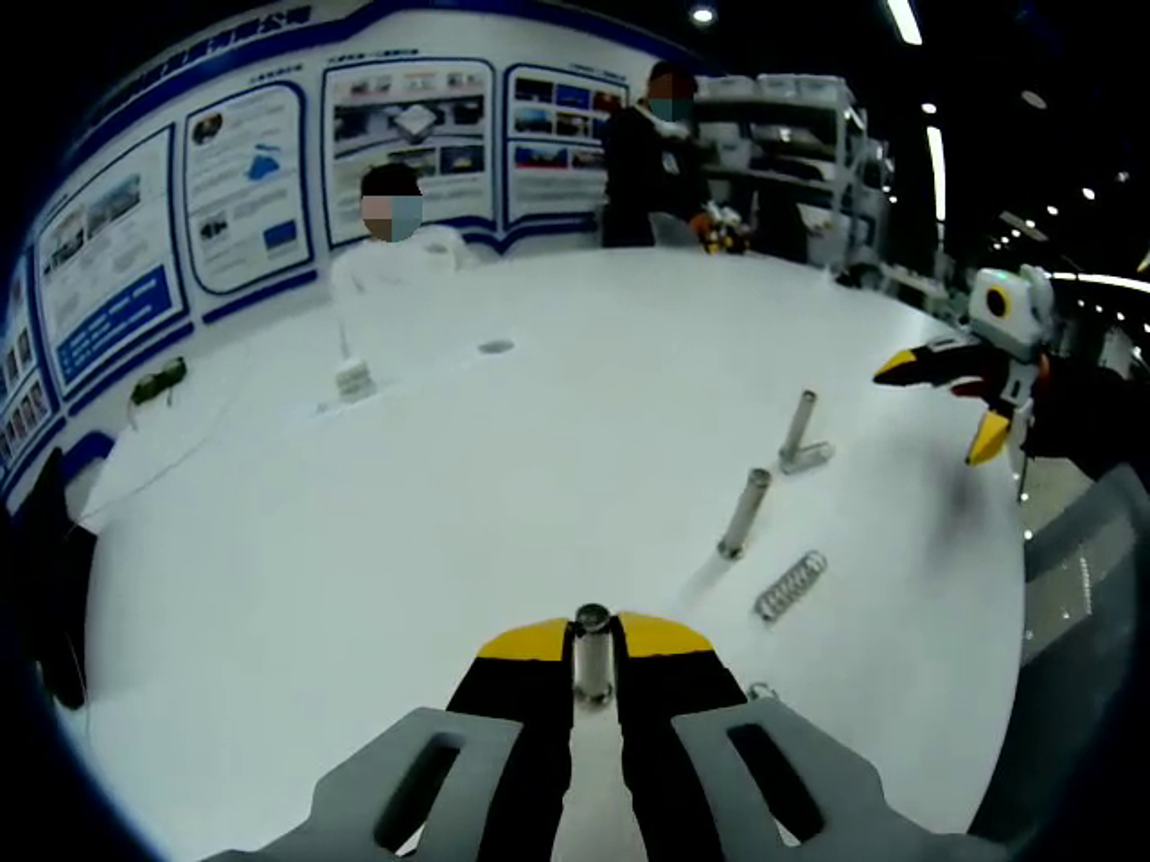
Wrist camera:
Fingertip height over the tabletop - 5.5 cm.
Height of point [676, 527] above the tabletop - 0.0 cm.
